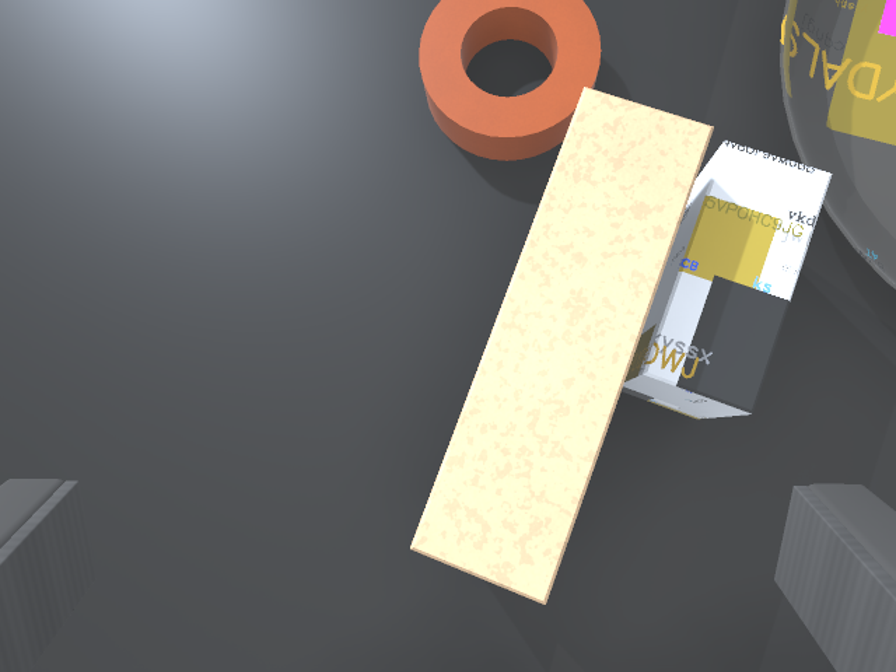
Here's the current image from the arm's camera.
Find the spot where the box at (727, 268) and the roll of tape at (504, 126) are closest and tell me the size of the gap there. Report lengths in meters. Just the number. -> 0.044
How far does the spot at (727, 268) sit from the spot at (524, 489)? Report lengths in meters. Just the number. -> 0.079
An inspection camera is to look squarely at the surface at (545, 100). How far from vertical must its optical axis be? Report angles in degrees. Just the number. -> 0
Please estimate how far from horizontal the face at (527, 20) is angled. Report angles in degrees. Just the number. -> 90
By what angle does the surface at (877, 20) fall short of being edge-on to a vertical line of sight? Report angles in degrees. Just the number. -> 90
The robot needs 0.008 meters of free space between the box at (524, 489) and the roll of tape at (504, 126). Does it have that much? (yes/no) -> Yes
